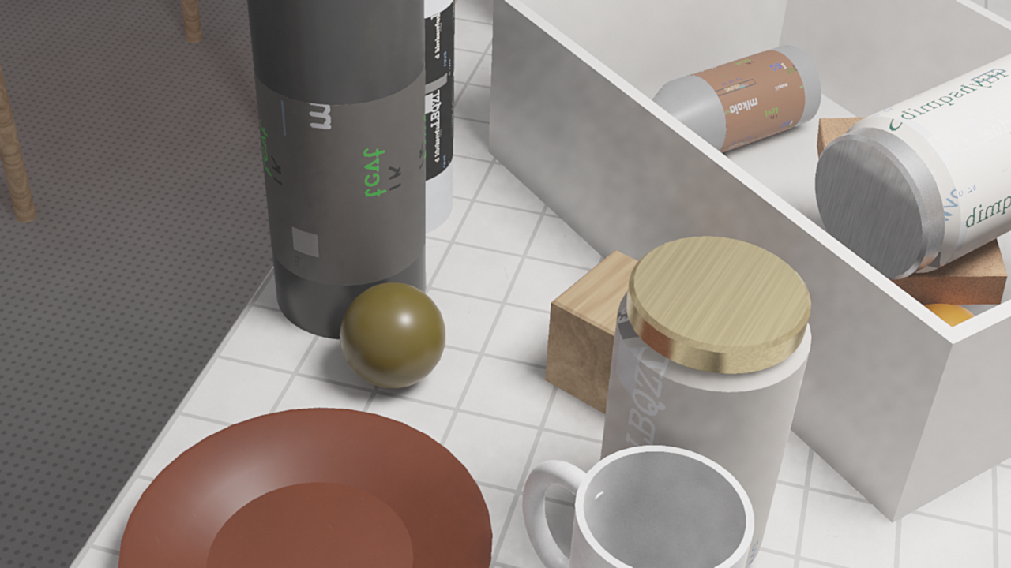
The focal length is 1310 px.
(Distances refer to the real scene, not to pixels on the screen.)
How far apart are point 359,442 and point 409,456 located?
1.08 inches

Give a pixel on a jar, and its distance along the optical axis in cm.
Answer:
(923,175), 61.9 cm

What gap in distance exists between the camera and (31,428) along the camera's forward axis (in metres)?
1.521

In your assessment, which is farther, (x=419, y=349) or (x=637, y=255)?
(x=637, y=255)

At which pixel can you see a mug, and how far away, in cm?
(644, 512), 56.6 cm

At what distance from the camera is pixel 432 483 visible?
64.1cm

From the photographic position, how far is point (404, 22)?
0.633 metres

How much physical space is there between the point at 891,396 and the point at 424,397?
0.797ft

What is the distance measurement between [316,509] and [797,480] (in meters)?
0.244

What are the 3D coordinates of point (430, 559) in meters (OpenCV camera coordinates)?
(-0.035, 0.129, 0.612)

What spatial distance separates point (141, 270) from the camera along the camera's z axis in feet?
5.744

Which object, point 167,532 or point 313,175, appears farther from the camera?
point 313,175

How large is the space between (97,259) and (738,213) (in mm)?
1281

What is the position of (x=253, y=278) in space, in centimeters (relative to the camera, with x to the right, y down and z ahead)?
(-33.6, -0.7, 174.6)

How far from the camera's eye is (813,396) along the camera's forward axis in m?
0.671

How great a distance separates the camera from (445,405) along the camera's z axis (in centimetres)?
70.3

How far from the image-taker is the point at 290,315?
0.747 meters

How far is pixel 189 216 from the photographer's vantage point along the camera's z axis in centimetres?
184.8

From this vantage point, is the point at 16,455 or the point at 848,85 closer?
the point at 848,85
